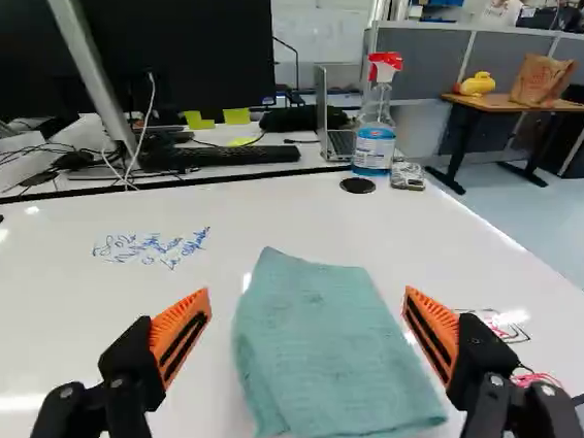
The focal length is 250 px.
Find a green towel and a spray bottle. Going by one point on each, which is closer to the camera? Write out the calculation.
Green towel: pixel (331, 375), depth ≈ 23.8 cm
Spray bottle: pixel (375, 132), depth ≈ 59.7 cm
Comparison: 23.8 < 59.7
Answer: green towel
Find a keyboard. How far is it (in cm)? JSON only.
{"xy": [343, 140], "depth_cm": 82.3}
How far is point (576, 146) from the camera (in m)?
2.27
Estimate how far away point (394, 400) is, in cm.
22.7
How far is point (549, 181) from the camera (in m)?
2.44
